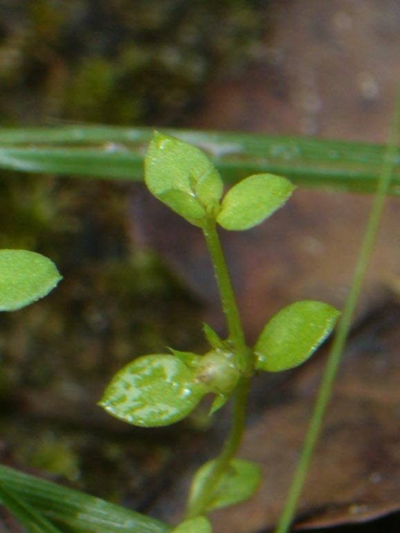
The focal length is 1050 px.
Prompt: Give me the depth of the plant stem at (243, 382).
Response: 7.7 centimetres

